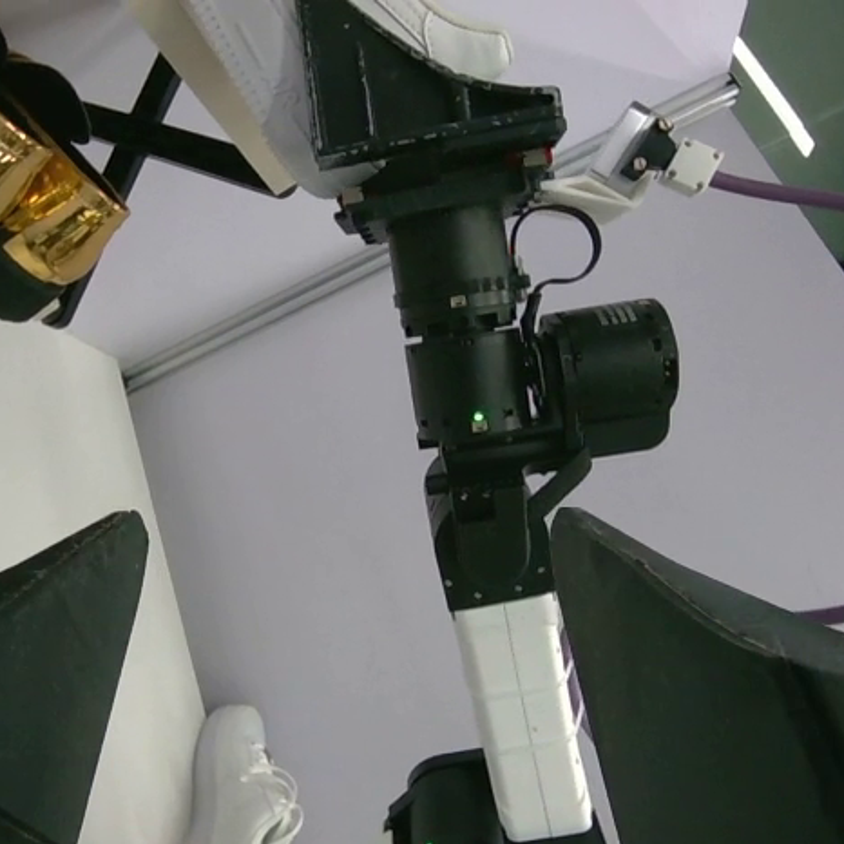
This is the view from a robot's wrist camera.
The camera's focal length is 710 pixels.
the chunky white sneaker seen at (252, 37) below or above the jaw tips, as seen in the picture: above
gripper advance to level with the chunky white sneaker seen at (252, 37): 25.0 centimeters
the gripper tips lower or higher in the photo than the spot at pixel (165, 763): higher
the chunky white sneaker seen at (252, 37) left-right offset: 4.2 centimeters left
